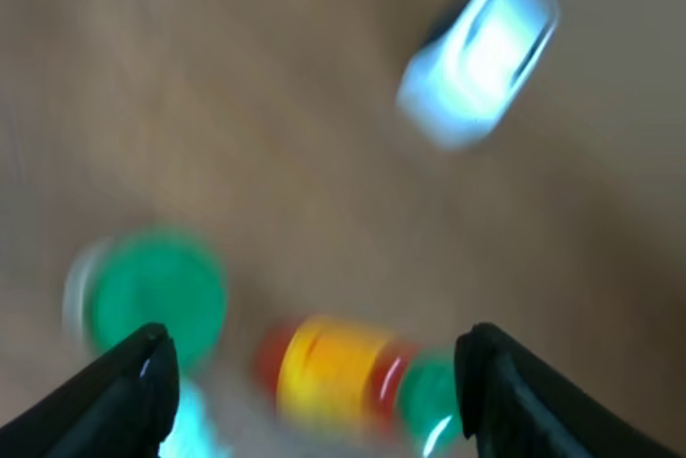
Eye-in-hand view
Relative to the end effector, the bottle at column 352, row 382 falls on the right.
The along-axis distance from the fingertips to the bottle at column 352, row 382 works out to 0.14 meters.
